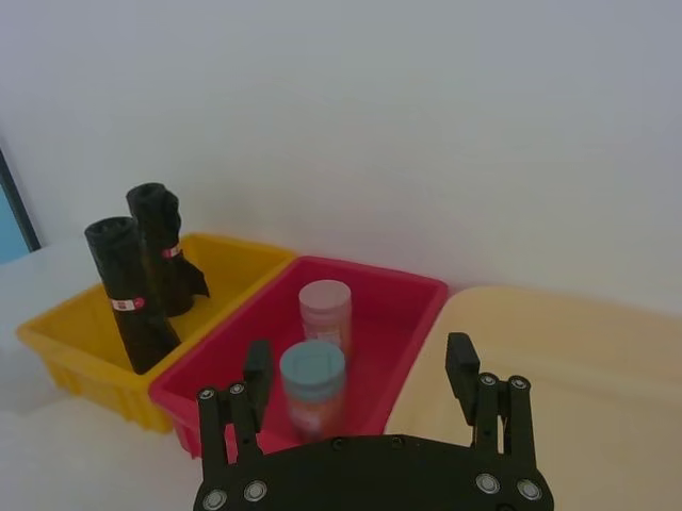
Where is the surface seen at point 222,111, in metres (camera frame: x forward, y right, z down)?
(0.476, -0.138, -0.165)

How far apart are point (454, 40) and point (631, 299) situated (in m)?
0.272

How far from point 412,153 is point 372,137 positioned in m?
0.044

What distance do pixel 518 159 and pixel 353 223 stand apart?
0.181m

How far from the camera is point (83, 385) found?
0.382 metres

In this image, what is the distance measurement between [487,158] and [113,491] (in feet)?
1.362

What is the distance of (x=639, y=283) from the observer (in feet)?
1.179

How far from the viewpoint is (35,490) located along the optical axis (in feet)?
1.075

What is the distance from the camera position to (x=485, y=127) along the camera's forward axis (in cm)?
36.4

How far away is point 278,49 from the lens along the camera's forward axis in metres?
0.414

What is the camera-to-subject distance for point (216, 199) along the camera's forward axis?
0.541 meters

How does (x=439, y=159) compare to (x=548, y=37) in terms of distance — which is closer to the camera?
(x=548, y=37)

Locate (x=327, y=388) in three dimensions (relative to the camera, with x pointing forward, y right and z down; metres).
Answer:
(0.301, -0.011, 0.095)

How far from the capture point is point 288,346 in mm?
447

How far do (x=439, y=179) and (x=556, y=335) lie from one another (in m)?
0.185

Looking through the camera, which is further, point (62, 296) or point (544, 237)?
point (62, 296)

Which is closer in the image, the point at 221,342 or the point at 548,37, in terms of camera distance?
the point at 548,37

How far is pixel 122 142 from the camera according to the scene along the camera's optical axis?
574 millimetres

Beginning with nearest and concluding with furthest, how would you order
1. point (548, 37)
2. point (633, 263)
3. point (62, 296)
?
point (548, 37), point (633, 263), point (62, 296)

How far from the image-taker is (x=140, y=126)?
0.545 meters

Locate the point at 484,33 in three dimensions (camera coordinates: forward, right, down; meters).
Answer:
(0.334, 0.114, -0.179)

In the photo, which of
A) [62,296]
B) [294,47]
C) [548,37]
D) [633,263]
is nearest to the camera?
[548,37]

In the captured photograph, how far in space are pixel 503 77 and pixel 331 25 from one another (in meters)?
0.161
